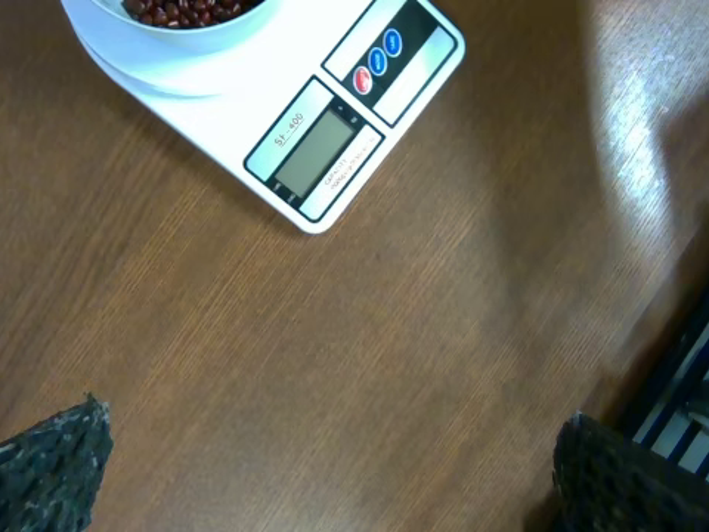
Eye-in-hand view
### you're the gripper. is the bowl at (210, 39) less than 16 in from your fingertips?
Yes.

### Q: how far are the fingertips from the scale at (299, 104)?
Approx. 22.3 cm.

